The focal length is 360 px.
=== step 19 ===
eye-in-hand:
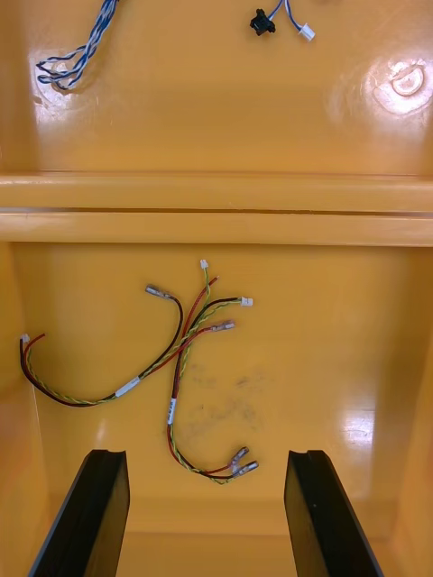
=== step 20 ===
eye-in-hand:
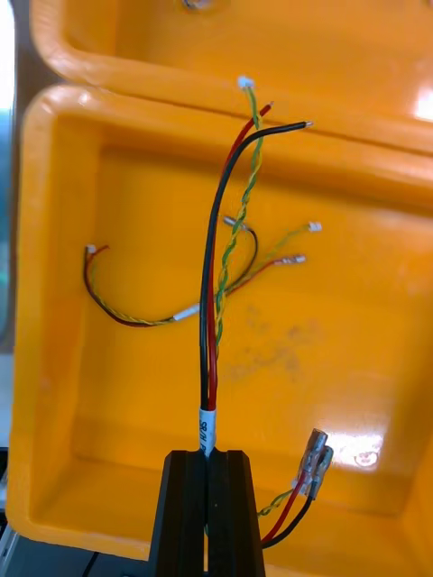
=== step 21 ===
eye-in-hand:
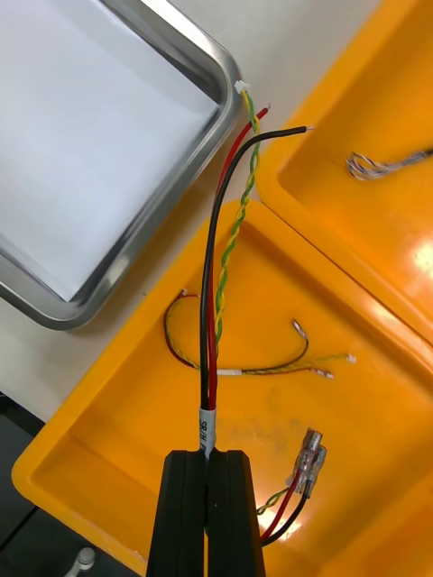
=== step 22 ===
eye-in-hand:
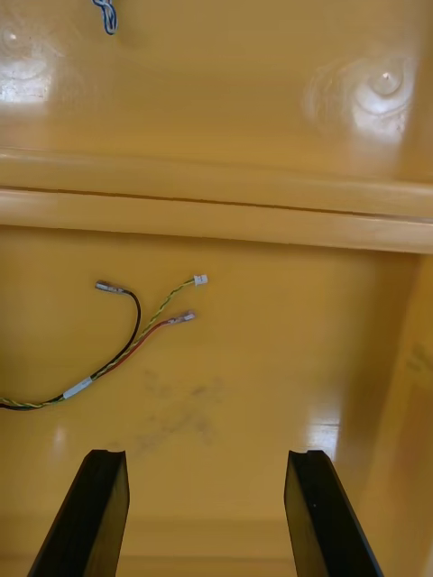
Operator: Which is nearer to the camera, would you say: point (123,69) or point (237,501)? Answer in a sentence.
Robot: Comparing how far point (123,69) and point (237,501) are from the camera, the nearer is point (123,69).
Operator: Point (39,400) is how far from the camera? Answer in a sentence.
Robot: Looking through the camera, point (39,400) is about 247 millimetres away.
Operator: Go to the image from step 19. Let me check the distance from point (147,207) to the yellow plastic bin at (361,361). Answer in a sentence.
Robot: The segment joining point (147,207) and the yellow plastic bin at (361,361) has a length of 196 millimetres.
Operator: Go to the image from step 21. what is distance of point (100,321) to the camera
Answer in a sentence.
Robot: The camera's distance to point (100,321) comes out to 331 millimetres.
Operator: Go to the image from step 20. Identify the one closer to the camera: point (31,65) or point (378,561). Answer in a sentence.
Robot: Looking at point (31,65) and point (378,561), the camera sits closer to point (31,65).
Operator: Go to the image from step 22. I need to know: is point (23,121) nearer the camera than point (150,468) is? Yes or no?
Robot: yes
